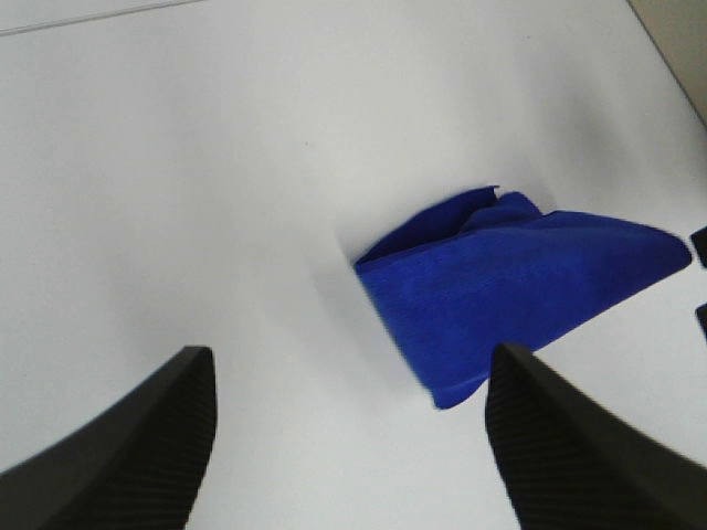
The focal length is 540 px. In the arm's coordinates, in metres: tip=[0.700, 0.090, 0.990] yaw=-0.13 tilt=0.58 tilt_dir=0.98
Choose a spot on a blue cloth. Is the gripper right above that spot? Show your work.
Blue cloth: pixel (482, 271)
Going straight down, the gripper lands at: (232, 340)
Error right in the image ≈ 0.163 m
Error up in the image ≈ 0.051 m
Image right, in the arm's axes = (cos(yaw), sin(yaw)) = (cos(-0.13), sin(-0.13)) = (0.992, -0.130)
Image up, in the arm's axes = (-sin(yaw), cos(yaw)) = (0.130, 0.992)
Move = error right × image right + error up × image up = 0.163 × (0.992, -0.130) + 0.051 × (0.130, 0.992) = (0.168, 0.029) m
Goal = tip + move = (0.700, 0.090) + (0.168, 0.029) = (0.868, 0.119) m
Length of the move = √(0.168² + 0.029²) = 0.170 m
Lined up (within 0.02 m)? 0.170 ≥ 0.02, so no
